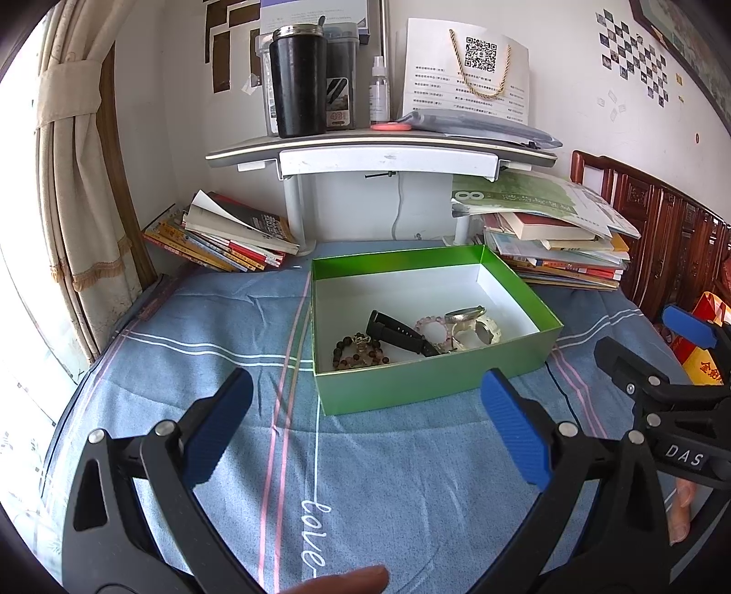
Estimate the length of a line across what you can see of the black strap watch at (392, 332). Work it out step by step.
Real span ≈ 9.2 cm
Opposite edges: (368, 322), (438, 351)
Apparent span = sqrt((438 - 368)^2 + (351 - 322)^2) = 76 px
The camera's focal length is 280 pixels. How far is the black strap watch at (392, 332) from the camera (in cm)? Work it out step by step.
Distance = focal length * real span / apparent span = 280 * 9.2 / 76 = 33.9 cm
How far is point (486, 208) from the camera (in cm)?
34.2
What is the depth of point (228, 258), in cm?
47.6
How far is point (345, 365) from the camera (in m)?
0.32
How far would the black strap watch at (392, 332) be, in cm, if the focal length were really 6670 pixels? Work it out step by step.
Distance = focal length * real span / apparent span = 6670 * 9.2 / 76 = 807.4 cm
